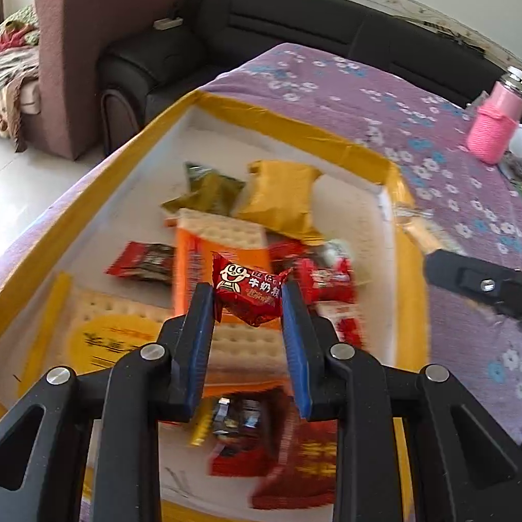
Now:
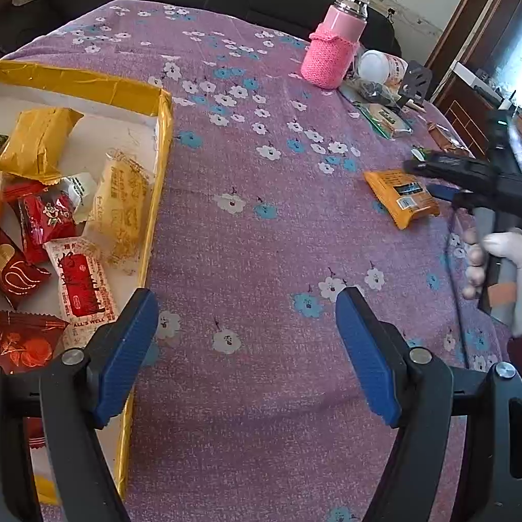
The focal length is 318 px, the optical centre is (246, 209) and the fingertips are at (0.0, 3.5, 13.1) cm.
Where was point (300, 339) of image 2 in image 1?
[490, 400]
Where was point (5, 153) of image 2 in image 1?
[257, 204]
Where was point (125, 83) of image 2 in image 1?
[358, 148]
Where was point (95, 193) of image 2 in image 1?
[362, 262]
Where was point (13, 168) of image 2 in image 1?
[268, 221]
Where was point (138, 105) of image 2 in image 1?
[366, 172]
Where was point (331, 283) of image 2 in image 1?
[510, 354]
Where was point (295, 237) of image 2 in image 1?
[489, 313]
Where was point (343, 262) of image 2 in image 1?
[518, 337]
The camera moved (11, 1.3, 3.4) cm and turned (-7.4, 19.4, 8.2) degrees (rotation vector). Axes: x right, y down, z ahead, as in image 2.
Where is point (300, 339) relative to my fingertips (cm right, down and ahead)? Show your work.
Match in image 1: (490, 400)
Lens distortion: too large to triangulate
Estimated depth ≈ 20.6 cm
Right of the camera ≈ 3.7 cm
Down from the camera ≈ 9.0 cm
From the fingertips = (right, down, depth) − fingertips = (3.7, 9.0, 20.6) − (0.0, 3.5, 13.1) = (3.7, 5.5, 7.5) cm
Between the fingers? no
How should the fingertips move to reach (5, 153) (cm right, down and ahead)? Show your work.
Match in image 1: (257, 204)
Lens distortion: too large to triangulate
Estimated depth ≈ 18.8 cm
Right of the camera ≈ -18.3 cm
Down from the camera ≈ -4.3 cm
From the fingertips = (right, down, depth) − fingertips = (-18.3, -4.3, 18.8) − (0.0, 3.5, 13.1) = (-18.3, -7.8, 5.7) cm
Between the fingers? no
